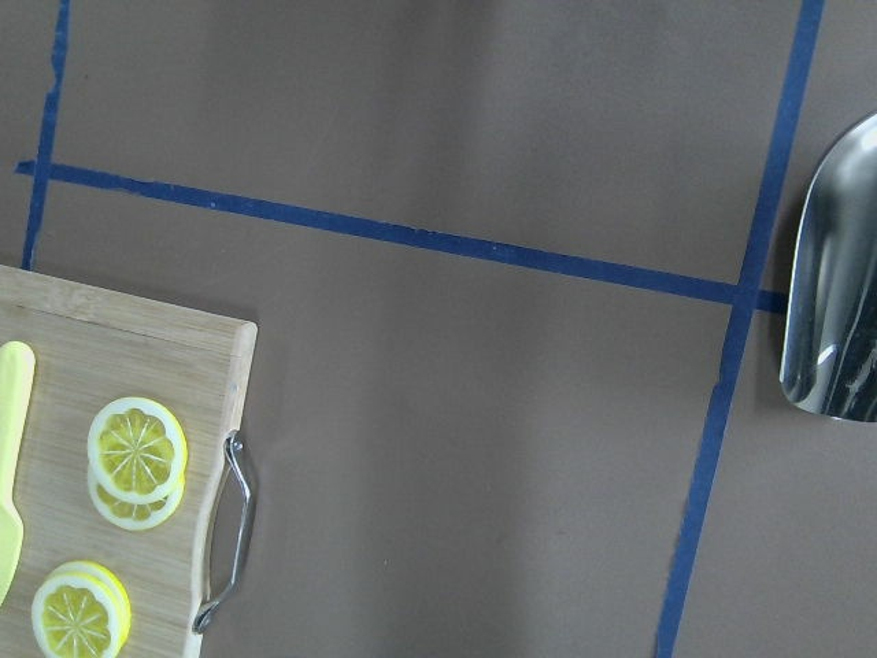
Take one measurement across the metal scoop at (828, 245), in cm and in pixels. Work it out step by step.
Real size: about 12.1 cm
Opposite edges: (828, 151), (828, 414)
Apparent size = 414 - 151 = 263 px
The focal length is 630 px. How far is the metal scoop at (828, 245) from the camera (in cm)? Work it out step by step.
Distance = focal length * real size / apparent size = 630 * 12.1 / 263 = 29.0 cm
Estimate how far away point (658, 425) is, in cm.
32.2
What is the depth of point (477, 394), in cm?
33.8
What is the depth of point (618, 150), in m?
0.319
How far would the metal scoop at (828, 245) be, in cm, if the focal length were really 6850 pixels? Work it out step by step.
Distance = focal length * real size / apparent size = 6850 * 12.1 / 263 = 315.2 cm
